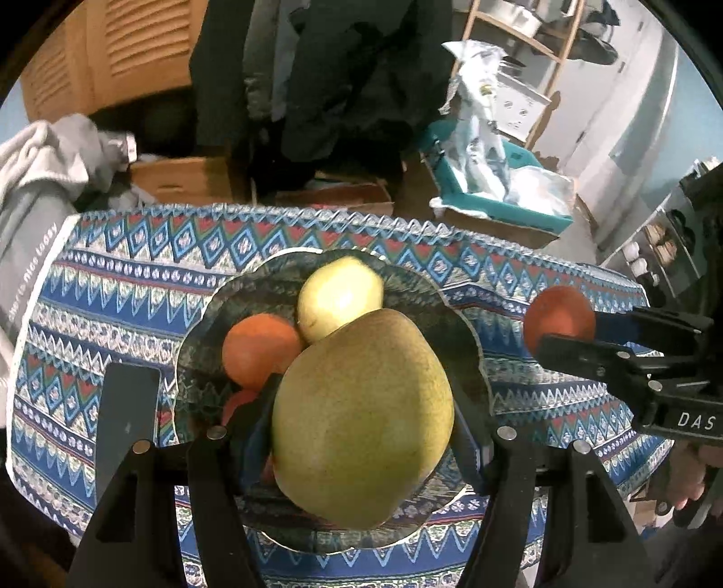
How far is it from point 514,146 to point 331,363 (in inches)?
31.28

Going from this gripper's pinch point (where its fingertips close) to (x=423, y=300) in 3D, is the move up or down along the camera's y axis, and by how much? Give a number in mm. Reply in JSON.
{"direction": "up", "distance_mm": 39}

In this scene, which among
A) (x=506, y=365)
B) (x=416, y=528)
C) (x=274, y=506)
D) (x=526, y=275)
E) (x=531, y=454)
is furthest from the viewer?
(x=526, y=275)

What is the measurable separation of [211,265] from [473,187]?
1.632 ft

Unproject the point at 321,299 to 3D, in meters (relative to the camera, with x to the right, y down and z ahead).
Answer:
(-0.028, -0.004, 0.203)

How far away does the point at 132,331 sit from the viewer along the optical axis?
0.213 metres

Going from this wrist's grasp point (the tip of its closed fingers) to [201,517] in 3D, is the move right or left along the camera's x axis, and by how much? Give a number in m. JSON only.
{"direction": "left", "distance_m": 0.035}

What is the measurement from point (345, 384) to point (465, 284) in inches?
9.15

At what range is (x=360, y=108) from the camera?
0.447 meters

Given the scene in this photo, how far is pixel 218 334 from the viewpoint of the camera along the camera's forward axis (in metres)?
0.203

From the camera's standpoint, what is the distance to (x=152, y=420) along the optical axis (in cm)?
17.9

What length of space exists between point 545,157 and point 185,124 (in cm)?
196.9

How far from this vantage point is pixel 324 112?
36.4 cm

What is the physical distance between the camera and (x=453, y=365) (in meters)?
0.223

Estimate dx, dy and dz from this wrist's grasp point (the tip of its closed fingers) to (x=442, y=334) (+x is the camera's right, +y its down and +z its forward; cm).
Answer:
(7.2, -0.9, 10.2)

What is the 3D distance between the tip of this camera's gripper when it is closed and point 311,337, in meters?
0.089

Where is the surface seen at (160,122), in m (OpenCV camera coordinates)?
(-0.557, -0.511, 0.494)

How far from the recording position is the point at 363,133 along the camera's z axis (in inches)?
19.25

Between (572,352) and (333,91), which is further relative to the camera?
(333,91)

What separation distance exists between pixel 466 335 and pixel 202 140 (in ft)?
1.781

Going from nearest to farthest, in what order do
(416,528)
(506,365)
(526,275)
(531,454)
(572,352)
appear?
1. (531,454)
2. (572,352)
3. (416,528)
4. (506,365)
5. (526,275)

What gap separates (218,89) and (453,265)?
1.578 feet

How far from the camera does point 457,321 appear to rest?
223mm

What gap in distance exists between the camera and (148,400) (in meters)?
0.187

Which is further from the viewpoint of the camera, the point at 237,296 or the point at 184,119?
the point at 184,119

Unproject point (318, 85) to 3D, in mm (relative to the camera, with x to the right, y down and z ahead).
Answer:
(-61, -330, 317)
